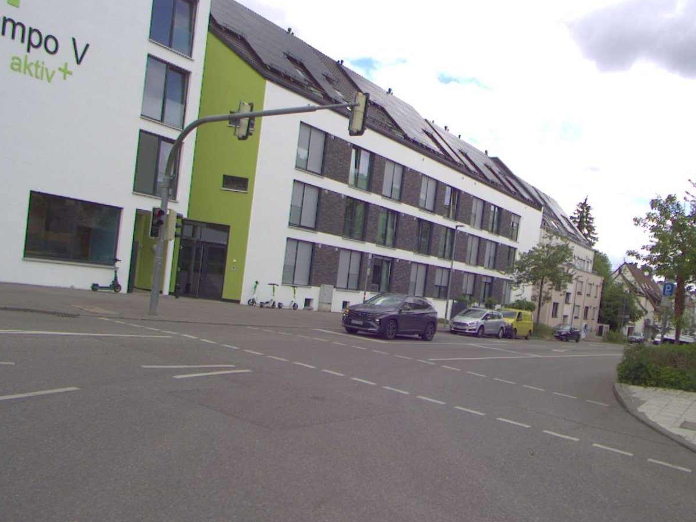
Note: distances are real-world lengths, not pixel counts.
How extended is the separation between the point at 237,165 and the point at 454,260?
20.6 metres

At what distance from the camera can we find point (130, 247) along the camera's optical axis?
24.2 metres

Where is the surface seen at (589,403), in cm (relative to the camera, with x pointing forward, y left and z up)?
(1080, -479, -269)

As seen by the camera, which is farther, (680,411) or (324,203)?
(324,203)

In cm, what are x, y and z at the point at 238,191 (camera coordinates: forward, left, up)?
(2855, 510, 313)

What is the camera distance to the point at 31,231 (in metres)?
24.4

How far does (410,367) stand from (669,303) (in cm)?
1050

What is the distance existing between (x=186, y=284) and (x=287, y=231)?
603cm

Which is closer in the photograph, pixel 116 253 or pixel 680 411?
pixel 680 411

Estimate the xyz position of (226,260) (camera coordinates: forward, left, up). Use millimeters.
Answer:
(28684, 5750, -2)

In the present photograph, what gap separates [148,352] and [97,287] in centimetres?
1419

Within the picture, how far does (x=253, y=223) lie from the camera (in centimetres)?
2877

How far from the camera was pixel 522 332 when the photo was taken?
37.0m

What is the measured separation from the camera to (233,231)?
28.5m

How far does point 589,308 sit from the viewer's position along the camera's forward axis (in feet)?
220

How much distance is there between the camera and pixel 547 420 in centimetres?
838

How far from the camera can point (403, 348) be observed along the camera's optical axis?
17.1 meters

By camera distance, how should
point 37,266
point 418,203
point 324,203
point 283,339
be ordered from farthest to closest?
point 418,203 > point 324,203 > point 37,266 > point 283,339

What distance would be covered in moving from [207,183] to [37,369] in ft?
71.4

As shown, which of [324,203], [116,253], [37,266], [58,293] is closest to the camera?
[58,293]

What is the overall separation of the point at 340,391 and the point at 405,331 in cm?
1267

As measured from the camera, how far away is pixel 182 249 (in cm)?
2859

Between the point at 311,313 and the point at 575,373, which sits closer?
the point at 575,373
